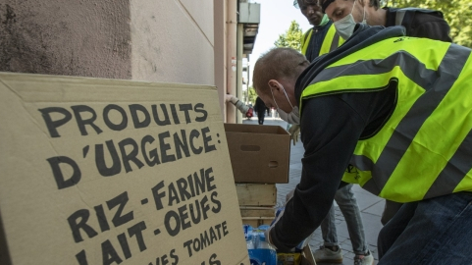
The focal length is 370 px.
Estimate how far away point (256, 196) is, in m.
2.328
